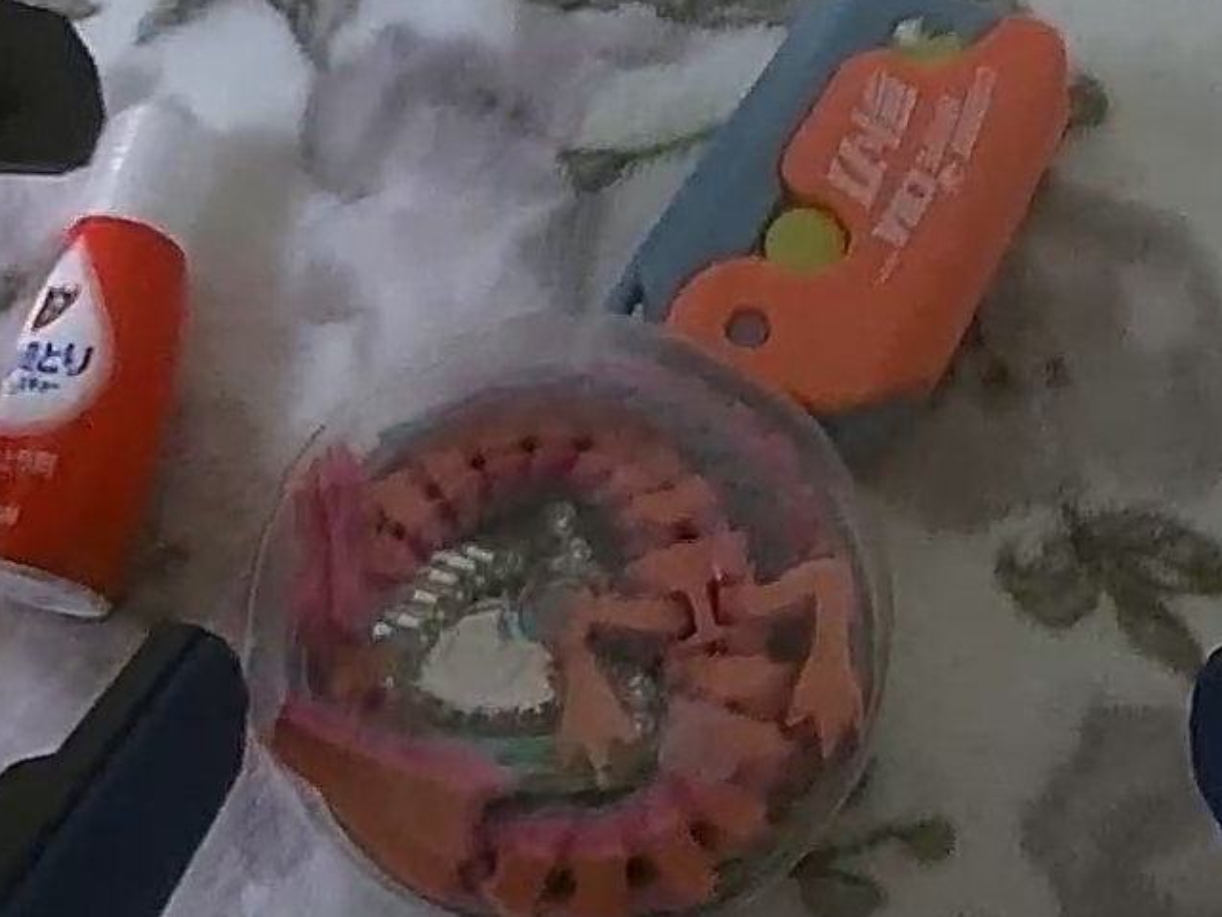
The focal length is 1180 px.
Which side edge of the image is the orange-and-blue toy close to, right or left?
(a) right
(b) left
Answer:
a
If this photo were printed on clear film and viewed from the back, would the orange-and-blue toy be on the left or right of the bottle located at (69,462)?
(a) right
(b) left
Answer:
b
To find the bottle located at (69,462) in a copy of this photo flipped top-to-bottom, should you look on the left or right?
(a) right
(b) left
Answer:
b
